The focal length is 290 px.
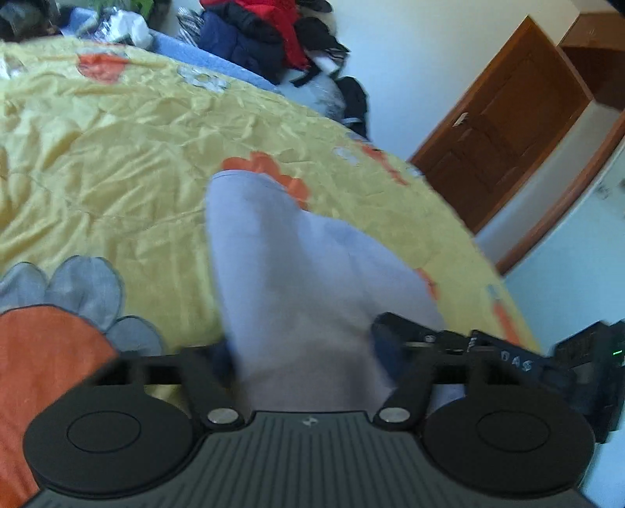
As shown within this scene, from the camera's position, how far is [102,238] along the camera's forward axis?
133 millimetres

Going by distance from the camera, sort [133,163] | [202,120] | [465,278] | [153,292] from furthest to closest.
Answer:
[465,278], [202,120], [133,163], [153,292]

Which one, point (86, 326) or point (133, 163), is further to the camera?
point (133, 163)

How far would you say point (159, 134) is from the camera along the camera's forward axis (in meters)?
0.227

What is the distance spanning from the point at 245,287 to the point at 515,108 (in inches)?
94.16

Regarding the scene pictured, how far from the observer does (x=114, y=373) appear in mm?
75

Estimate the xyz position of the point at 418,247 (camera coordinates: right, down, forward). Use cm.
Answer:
(15.0, -1.7, 38.4)

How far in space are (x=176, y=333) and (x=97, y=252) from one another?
2.47 inches

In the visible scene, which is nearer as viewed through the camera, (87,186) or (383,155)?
(87,186)

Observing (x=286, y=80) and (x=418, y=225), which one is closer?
(x=418, y=225)

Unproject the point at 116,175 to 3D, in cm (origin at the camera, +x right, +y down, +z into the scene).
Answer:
(-13.6, -5.9, 16.7)

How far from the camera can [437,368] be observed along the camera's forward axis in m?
0.078

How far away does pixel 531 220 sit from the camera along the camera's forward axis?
1743mm

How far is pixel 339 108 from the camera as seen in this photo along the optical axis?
146.3 centimetres

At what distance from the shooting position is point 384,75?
1630mm

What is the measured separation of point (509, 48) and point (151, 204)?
7.789 feet

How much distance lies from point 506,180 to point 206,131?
2.377 m

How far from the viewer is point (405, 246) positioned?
1.176 ft

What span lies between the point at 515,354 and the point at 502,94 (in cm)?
225.4

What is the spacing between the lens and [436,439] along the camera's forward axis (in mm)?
50

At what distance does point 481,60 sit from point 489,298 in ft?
6.505

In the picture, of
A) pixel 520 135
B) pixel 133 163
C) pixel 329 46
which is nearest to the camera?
pixel 133 163

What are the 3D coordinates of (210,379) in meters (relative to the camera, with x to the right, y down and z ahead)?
(-0.028, 0.034, 0.074)
